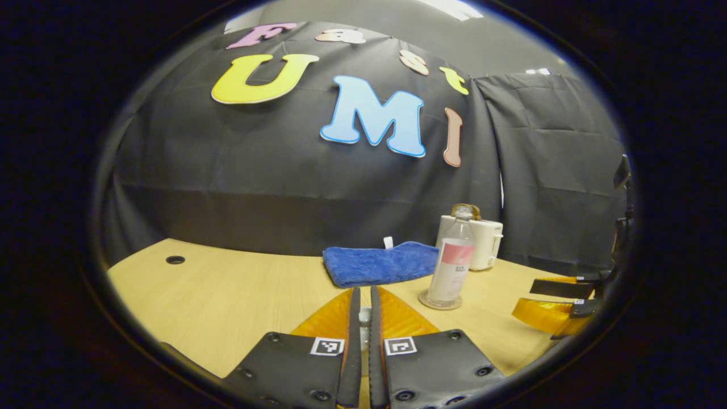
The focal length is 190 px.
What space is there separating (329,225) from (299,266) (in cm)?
16.0

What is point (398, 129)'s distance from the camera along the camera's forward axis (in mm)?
574

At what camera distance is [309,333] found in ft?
0.23

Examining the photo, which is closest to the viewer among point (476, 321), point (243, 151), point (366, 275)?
point (476, 321)

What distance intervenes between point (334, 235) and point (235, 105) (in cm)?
56.8

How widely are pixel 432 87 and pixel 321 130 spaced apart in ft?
2.05

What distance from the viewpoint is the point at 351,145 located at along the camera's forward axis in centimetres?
52.2

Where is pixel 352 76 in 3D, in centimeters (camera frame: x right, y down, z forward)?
(-4.3, -56.7, 50.1)

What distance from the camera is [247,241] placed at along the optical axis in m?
0.43

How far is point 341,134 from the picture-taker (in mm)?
508

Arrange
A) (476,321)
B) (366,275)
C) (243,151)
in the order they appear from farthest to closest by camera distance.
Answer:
(243,151) > (366,275) > (476,321)

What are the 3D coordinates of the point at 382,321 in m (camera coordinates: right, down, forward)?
(0.010, 0.070, 0.084)

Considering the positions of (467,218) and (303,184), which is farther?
(303,184)

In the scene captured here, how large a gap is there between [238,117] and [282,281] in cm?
52.7

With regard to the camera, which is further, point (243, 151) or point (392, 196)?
point (392, 196)

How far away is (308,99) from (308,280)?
590 millimetres

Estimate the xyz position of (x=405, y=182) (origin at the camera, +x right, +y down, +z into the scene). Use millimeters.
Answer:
(142, -111, 595)

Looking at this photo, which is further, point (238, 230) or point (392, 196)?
point (392, 196)

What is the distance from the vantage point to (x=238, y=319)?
0.537ft

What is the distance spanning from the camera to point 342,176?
1.703 ft

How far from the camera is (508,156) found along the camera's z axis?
0.74 metres

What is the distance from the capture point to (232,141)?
1.253 ft

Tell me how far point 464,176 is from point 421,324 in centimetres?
79.0
